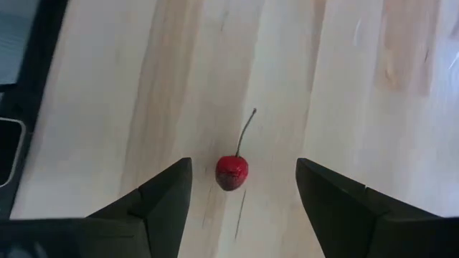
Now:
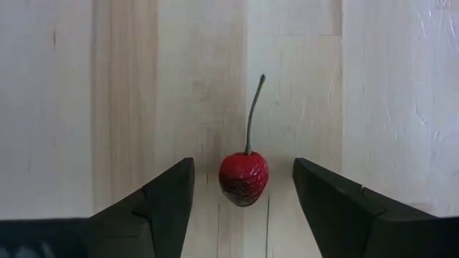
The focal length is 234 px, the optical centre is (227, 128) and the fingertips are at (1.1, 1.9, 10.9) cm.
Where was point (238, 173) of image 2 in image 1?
[228, 168]
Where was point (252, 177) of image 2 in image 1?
[237, 172]
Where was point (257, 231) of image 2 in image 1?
[234, 209]
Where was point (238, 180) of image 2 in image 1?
[227, 173]
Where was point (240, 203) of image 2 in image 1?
[226, 188]
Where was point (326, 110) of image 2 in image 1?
[293, 136]
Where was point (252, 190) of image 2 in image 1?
[236, 180]
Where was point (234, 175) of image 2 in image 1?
[225, 170]
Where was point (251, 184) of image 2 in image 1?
[236, 177]
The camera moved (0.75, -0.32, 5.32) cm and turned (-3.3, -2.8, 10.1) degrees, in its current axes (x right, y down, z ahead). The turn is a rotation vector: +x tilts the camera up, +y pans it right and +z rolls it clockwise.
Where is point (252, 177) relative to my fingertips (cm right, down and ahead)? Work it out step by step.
Same point in image 1: (237, 172)
Lens distortion: small
Without the rotation = (237, 172) rotated by (3.3, 2.8, -10.1) degrees = (255, 155)
Disparity in y = 155 - 177 = -22 px
Pixels from centre = 155 - 128 = 27 px
Depth = (focal length * move down - pixels from centre * move ahead) / disparity = (234 * (-0.32) - 27 * 5.32) / (-22) = (-74.88 - 143.64) / (-22) = -218.52 / (-22) = 9.9 cm
Right of the camera = (x - centre x) * depth / focal length = (252 - 227) * 9.9 / 234 = 1.1 cm
Down from the camera = (y - centre y) * depth / focal length = (177 - 128) * 9.9 / 234 = 2.1 cm
Offset = (right, down, depth) - fingertips = (1.1, 2.1, 9.9) - (1.1, 1.9, 10.9) = (0.0, 0.2, -1.0) cm
Would the fingertips close on that exact spot? yes
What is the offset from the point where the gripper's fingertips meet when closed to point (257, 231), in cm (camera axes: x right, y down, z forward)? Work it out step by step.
Same point in image 1: (234, 209)
Lens distortion: small
Without the rotation = (234, 209) rotated by (3.3, 2.8, -10.1) degrees = (258, 191)
Disparity in y = 191 - 231 = -40 px
Pixels from centre = 191 - 128 = 63 px
Depth = (focal length * move down - pixels from centre * move ahead) / disparity = (234 * (-0.32) - 63 * 5.32) / (-40) = (-74.88 - 335.16) / (-40) = -410.04 / (-40) = 10.3 cm
Right of the camera = (x - centre x) * depth / focal length = (257 - 227) * 10.3 / 234 = 1.3 cm
Down from the camera = (y - centre y) * depth / focal length = (231 - 128) * 10.3 / 234 = 4.5 cm
Offset = (right, down, depth) - fingertips = (1.3, 4.5, 10.3) - (1.1, 1.9, 10.9) = (0.2, 2.6, -0.6) cm
Would the fingertips close on that exact spot? no
